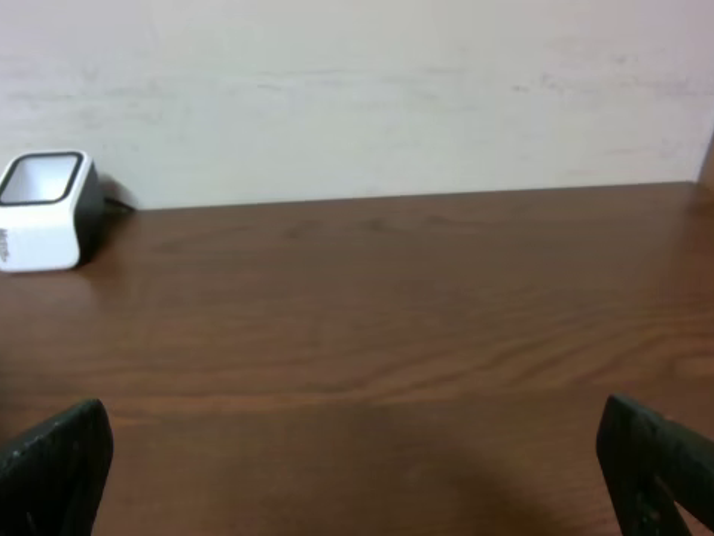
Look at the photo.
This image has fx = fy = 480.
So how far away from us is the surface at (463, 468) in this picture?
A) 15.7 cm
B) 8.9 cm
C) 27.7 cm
C) 27.7 cm
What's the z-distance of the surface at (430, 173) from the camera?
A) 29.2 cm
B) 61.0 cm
B) 61.0 cm
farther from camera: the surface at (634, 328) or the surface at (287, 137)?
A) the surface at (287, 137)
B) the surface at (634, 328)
A) the surface at (287, 137)
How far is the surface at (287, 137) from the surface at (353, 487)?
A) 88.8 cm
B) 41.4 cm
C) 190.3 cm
B) 41.4 cm
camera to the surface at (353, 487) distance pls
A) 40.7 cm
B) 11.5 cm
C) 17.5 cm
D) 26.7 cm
D) 26.7 cm
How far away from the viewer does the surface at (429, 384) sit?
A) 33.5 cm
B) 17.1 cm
A) 33.5 cm
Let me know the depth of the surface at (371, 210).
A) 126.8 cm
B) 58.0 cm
B) 58.0 cm
